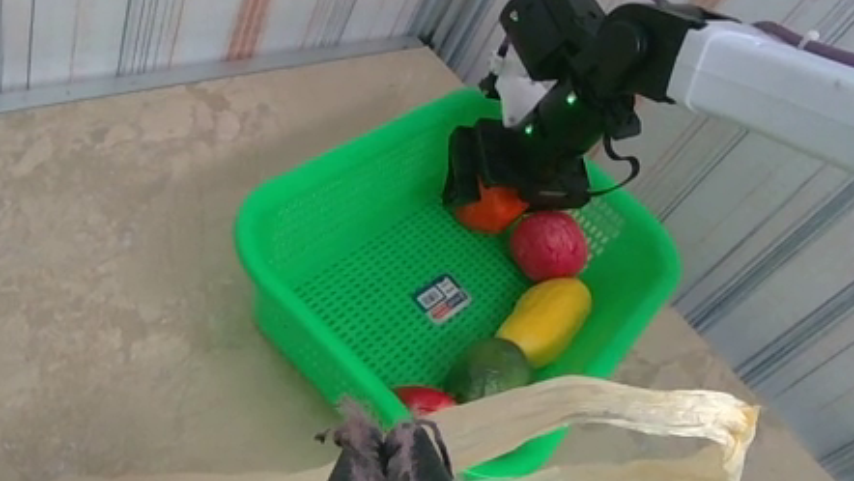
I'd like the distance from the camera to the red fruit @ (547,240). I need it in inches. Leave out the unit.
27.0
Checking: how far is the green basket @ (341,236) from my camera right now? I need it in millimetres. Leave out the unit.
646
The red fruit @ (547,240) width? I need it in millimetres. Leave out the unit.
71
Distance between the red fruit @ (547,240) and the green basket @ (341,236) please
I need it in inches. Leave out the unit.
7.5
